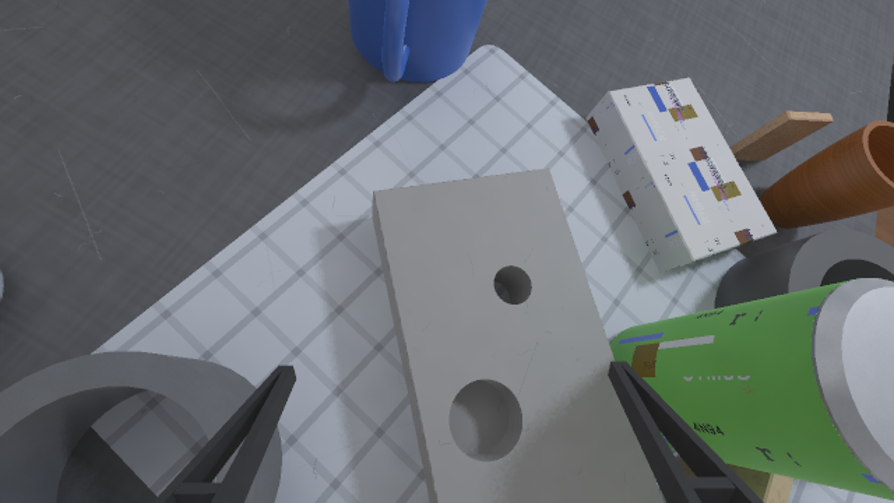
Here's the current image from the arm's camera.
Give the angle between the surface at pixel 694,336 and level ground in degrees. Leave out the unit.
90
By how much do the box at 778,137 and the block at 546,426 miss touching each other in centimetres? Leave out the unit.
16.5
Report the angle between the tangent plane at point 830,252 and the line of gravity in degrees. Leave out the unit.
90
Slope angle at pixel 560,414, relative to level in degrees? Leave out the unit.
0
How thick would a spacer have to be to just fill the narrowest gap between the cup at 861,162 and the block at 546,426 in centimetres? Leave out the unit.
17.1
